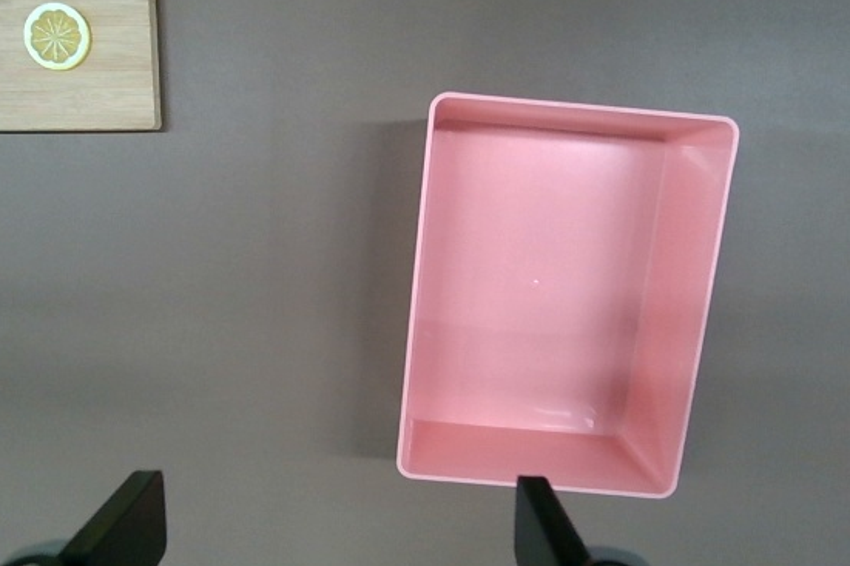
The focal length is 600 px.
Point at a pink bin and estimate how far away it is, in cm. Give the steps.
Pixel: (571, 219)
Edges: (413, 283), (706, 310)
Apparent size = √((706 − 413)² + (310 − 283)²) = 294 px
Actual size ≈ 25.7 cm
Distance from the camera = focal length × actual size ÷ apparent size = 600 × 25.7 ÷ 294 = 52.4 cm
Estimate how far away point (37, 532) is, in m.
0.634
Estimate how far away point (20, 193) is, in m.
0.576
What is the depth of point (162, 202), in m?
0.577
